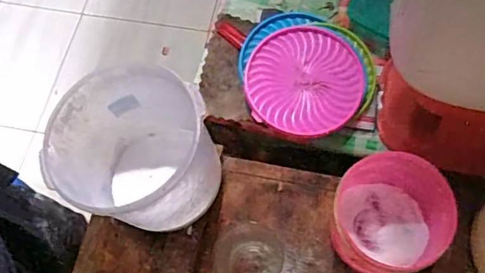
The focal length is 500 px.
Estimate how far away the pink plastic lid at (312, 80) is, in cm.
67.5
